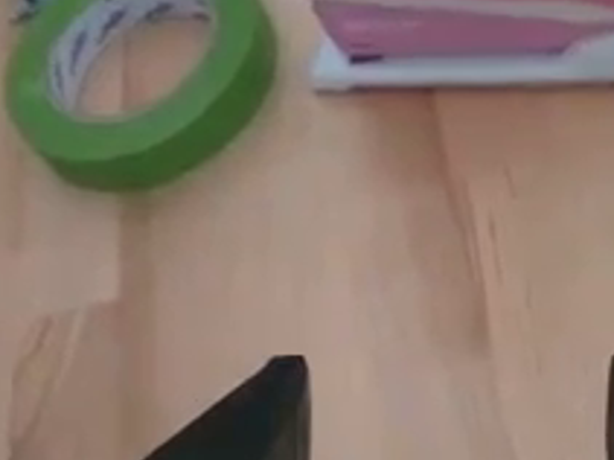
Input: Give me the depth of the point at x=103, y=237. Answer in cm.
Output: 39.9 centimetres from the camera.
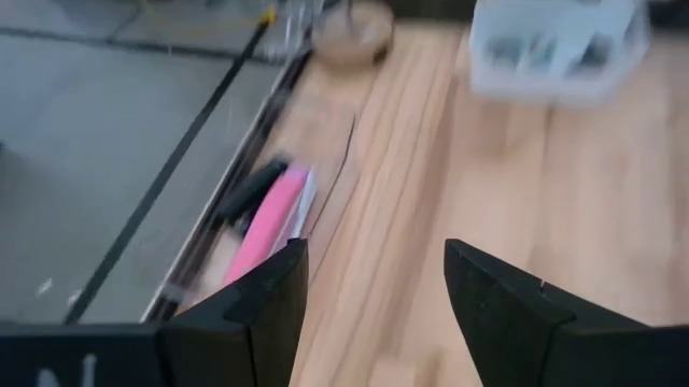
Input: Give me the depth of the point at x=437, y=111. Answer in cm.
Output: 51.0 centimetres from the camera.
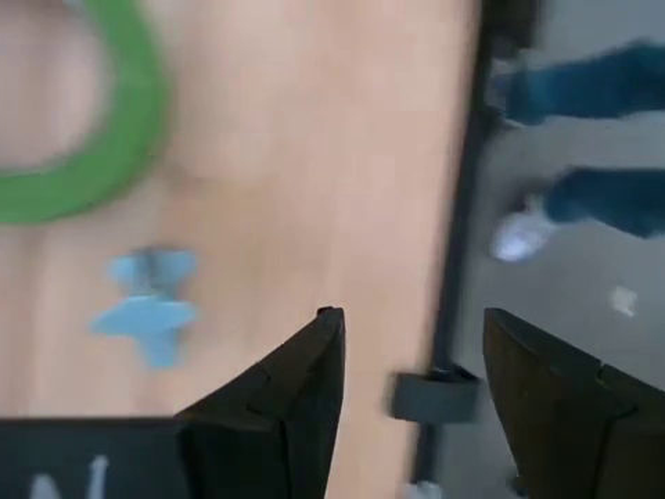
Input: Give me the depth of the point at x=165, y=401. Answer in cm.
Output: 23.6 centimetres from the camera.
